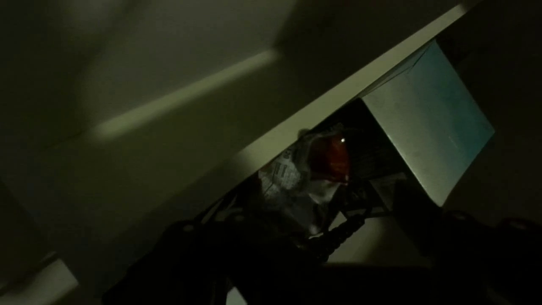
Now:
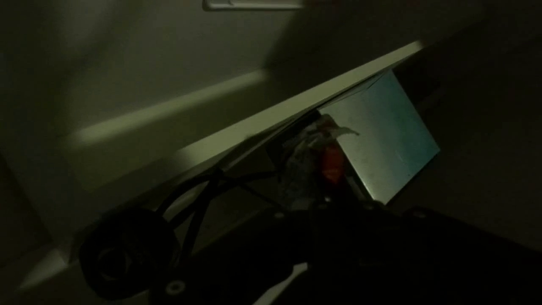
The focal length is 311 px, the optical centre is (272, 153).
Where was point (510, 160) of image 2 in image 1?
out of view
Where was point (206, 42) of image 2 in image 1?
[213, 24]
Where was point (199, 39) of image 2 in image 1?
[207, 21]
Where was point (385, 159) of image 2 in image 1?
[438, 149]
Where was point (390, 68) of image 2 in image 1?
[433, 39]
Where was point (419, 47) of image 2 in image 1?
[462, 11]
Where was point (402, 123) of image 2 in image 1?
[452, 105]
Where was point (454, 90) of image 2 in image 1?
[485, 56]
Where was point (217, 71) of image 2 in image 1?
[226, 55]
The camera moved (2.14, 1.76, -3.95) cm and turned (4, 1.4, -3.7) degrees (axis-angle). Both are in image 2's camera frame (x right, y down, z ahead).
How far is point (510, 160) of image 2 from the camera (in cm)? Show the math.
Match in image 1: out of view, so can't triangulate
Depth by eye ≈ 63.3 cm
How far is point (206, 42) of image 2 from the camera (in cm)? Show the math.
Match in image 1: (213, 24)
Lens distortion: small
Without the rotation = (213, 24) rotated by (-4, -1.4, 3.7) degrees = (214, 45)
Disparity in x = 214 - 206 = 8 px, too small to triangulate
Depth by eye ≈ 47.0 cm
